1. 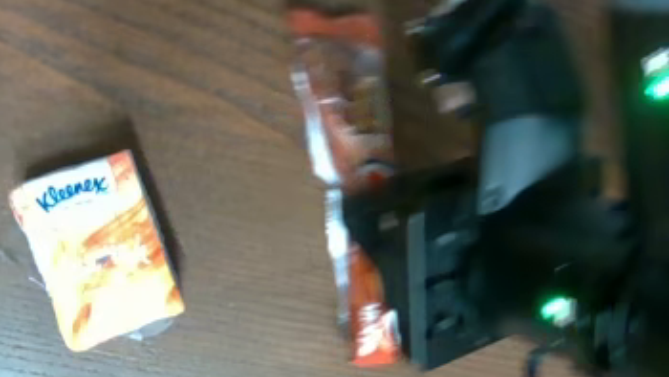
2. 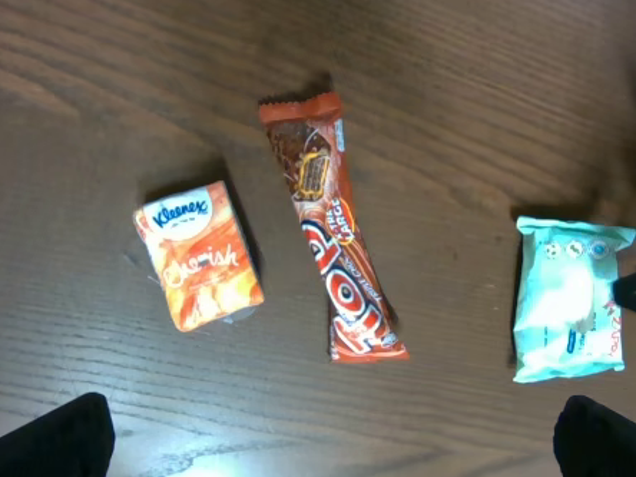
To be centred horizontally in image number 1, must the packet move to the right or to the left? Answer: right
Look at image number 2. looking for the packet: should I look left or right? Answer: right
